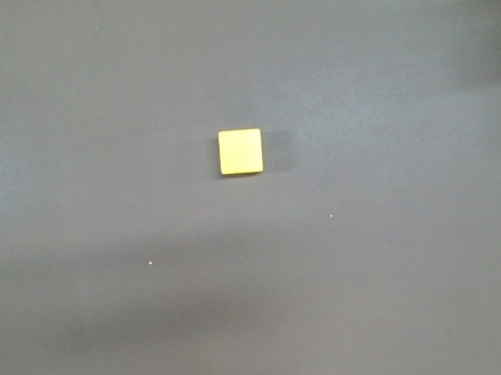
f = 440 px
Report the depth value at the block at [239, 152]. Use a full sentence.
Measured from the camera, the block at [239, 152] is 52.0 cm away.
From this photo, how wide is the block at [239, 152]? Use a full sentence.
The true width of the block at [239, 152] is 5.2 cm.
